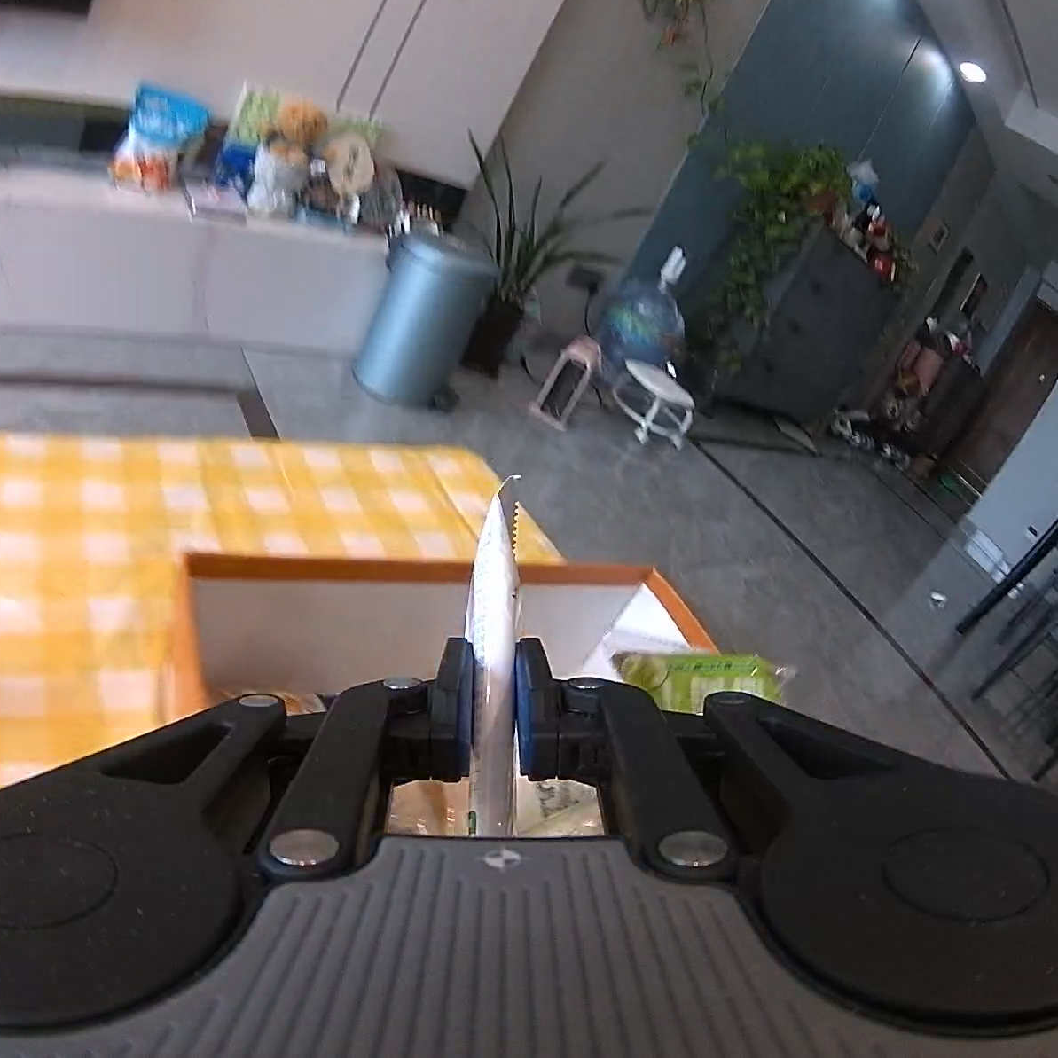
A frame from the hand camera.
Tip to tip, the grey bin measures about 42.6 centimetres.
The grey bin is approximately 22.6 centimetres in width.
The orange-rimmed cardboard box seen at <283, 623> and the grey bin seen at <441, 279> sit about 125.9 centimetres from each other.
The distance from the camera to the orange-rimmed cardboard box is 30.1 centimetres.
